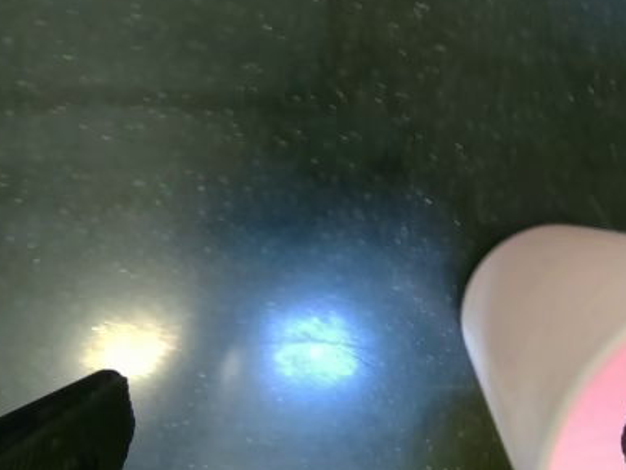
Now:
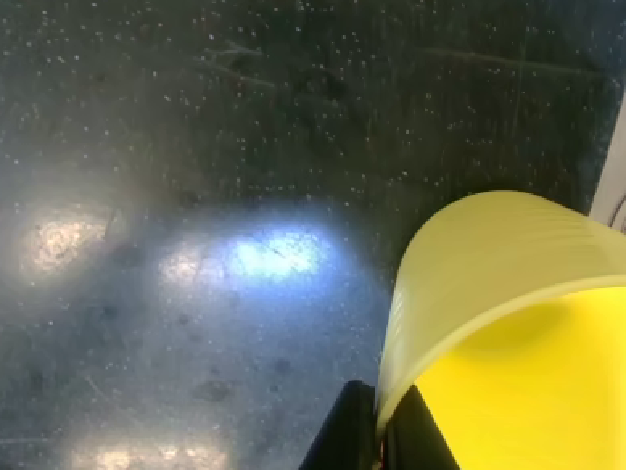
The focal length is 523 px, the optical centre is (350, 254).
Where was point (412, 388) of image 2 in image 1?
on the gripper
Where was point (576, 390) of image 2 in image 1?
out of view
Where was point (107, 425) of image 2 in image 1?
out of view
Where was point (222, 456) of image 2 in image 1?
out of view
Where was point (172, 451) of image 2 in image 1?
out of view
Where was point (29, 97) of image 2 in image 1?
[138, 454]
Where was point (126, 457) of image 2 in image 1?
out of view
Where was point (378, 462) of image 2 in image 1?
on the gripper
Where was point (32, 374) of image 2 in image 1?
out of view
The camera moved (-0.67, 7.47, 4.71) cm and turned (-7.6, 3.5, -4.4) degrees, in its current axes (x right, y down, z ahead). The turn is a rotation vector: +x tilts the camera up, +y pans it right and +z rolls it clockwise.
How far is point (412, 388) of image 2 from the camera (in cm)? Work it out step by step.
Same point in image 1: it moves with the camera, so can't triangulate
Estimated depth ≈ 8.9 cm
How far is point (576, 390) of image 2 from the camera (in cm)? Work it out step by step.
Same point in image 1: out of view, so can't triangulate
Estimated depth ≈ 13.7 cm
